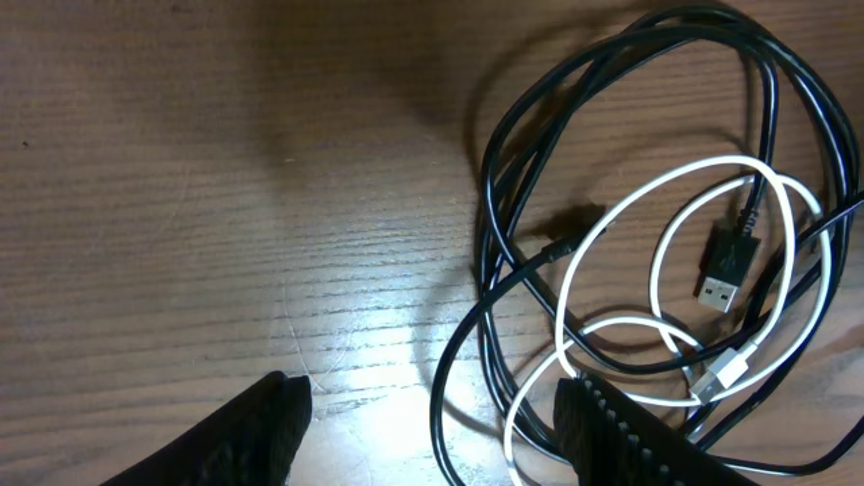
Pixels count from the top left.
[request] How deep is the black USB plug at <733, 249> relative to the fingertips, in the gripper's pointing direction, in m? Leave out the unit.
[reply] 0.093
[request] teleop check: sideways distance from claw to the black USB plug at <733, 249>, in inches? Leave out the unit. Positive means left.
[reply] -5.0
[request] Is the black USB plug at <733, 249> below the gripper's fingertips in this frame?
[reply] no
